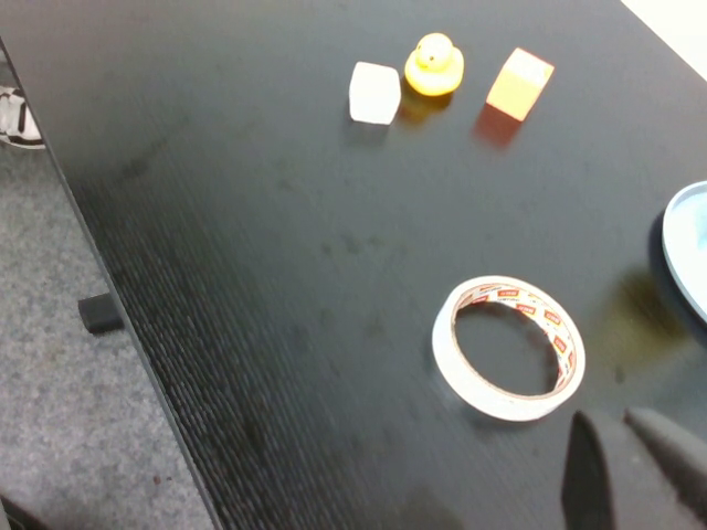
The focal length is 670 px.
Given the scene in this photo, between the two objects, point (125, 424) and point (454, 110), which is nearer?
point (454, 110)

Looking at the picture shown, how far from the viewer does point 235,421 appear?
341 mm

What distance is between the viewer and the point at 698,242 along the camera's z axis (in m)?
0.491

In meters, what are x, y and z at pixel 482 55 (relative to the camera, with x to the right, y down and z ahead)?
(0.116, -0.184, 0.566)

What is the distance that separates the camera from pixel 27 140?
134.9 centimetres

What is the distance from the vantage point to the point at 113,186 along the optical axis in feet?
1.327

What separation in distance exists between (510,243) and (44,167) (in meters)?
1.154

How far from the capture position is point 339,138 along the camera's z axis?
471mm

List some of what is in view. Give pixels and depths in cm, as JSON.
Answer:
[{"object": "tape roll", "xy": [507, 349], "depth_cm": 40.4}]

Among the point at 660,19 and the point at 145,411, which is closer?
the point at 660,19

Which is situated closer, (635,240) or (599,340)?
(599,340)

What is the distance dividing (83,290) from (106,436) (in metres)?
0.283

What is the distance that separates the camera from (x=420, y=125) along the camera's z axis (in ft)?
1.636

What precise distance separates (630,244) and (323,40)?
278 millimetres

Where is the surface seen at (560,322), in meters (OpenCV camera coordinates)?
(0.131, 0.030, 0.406)

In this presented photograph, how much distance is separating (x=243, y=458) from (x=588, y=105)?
1.357ft

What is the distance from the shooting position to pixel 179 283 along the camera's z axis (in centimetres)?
37.8

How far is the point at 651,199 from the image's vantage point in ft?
1.688
